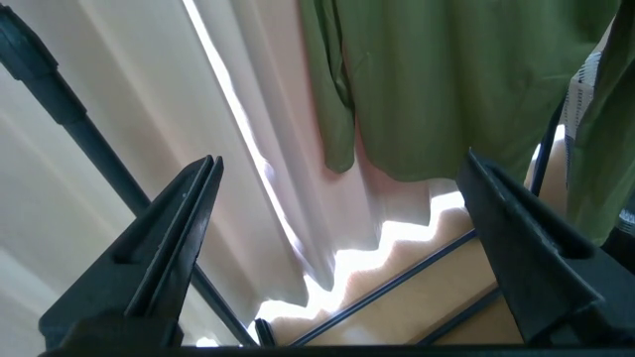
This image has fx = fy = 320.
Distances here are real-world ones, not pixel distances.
[request] How far from the spot at pixel column 524, row 214 is the spot at pixel column 609, row 292? A rough figure will do.
[reply] 3 cm.
[request] Quick one: how much further out is the spot at pixel column 543, row 33 than the spot at pixel column 89, row 136? A rough figure will do.
[reply] 9 cm.
[request] Tell me the distance from the viewpoint to the spot at pixel column 609, row 292. A rough figure will do.
[reply] 9 cm.
[request] I want to know how far the spot at pixel column 71, row 206 is from the camera. A rough figure will do.
[reply] 51 cm.
